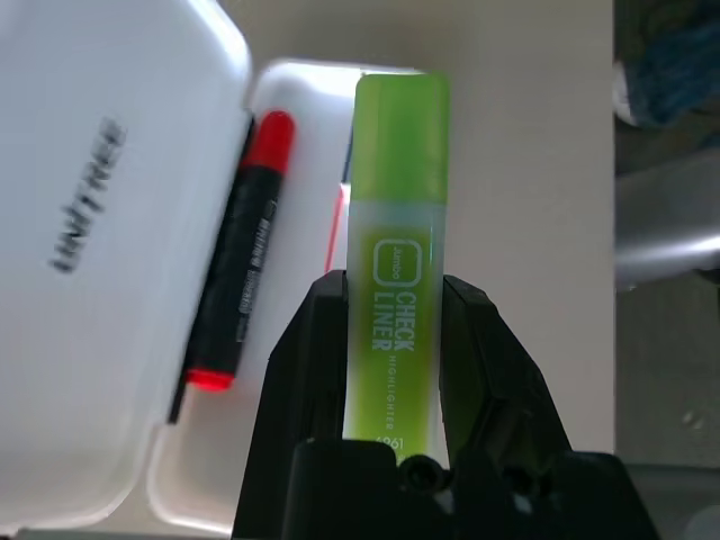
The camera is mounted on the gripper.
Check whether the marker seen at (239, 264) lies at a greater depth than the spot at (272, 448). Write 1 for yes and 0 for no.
1

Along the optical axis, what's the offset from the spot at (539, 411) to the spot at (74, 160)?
63 millimeters

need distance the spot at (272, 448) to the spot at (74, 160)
123 millimeters

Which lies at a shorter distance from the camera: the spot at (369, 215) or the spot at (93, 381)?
the spot at (369, 215)

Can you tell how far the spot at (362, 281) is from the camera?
110 millimeters

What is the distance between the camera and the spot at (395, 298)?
109 millimeters

